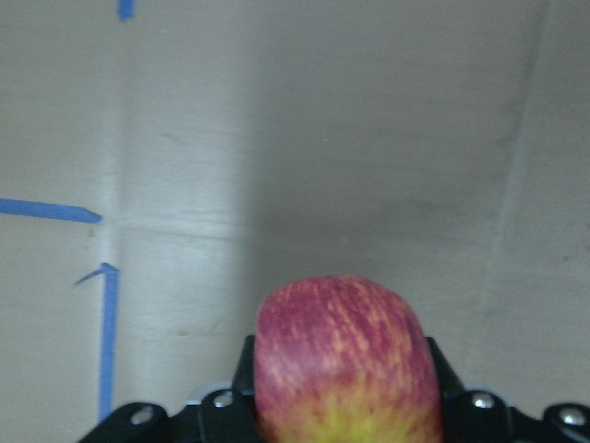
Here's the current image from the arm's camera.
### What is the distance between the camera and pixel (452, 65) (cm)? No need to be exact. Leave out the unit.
25

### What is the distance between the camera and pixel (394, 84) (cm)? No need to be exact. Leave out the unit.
25

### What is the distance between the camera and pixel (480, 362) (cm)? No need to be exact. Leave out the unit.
29

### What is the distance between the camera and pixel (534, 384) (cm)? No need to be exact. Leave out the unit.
29

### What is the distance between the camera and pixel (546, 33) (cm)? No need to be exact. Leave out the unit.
24

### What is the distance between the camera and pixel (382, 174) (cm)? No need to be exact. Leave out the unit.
26

